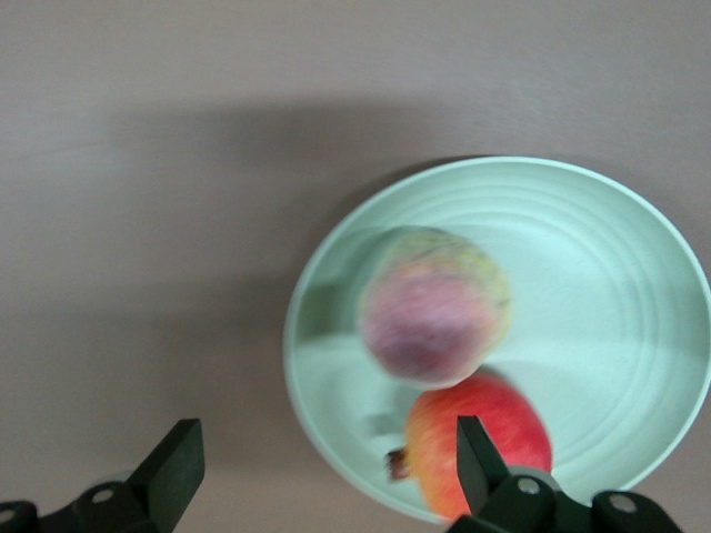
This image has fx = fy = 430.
Q: Figure out whether point <657, 271> or point <456, 300> is nearer the camera.
A: point <456, 300>
Q: Figure out whether point <254, 494> or point <464, 32> is nearer the camera.
A: point <464, 32>
Q: Tell me how far it is between point <67, 59> and point <456, 300>. No need to be exact.
A: about 244 mm
Q: Tell me the distance between point <657, 271> and point <348, 131>. No need to be exact.
A: about 182 mm
Q: i need the depth for point <67, 59>
No need to be exact.
A: about 233 mm
